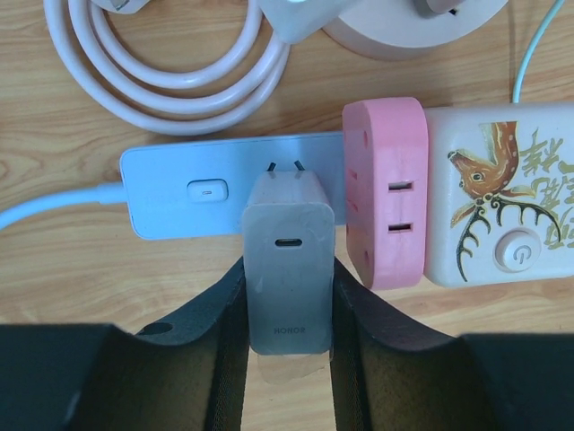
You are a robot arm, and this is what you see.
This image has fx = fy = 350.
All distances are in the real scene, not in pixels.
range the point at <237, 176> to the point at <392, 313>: 98 mm.
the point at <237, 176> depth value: 160 mm.
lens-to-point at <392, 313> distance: 88 mm.
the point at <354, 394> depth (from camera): 82 mm.
